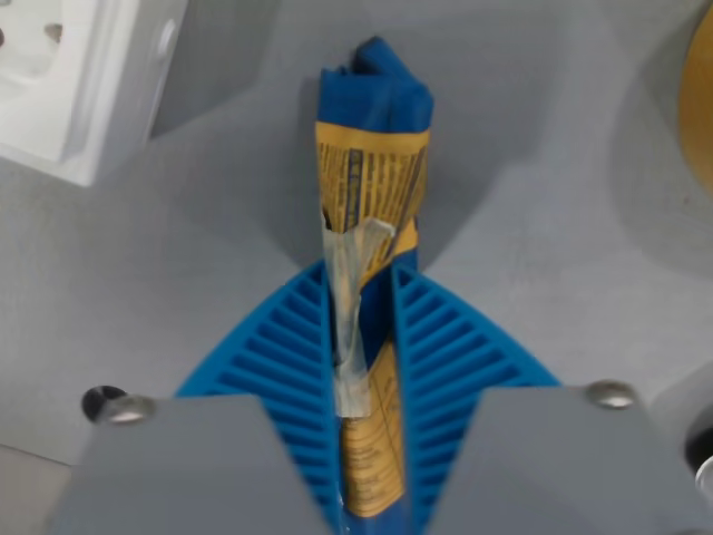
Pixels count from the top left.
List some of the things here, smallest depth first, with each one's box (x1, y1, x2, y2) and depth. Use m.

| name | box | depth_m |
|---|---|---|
| white power outlet | [0, 0, 188, 185] | 0.135 |
| small black cap | [81, 386, 127, 422] | 0.228 |

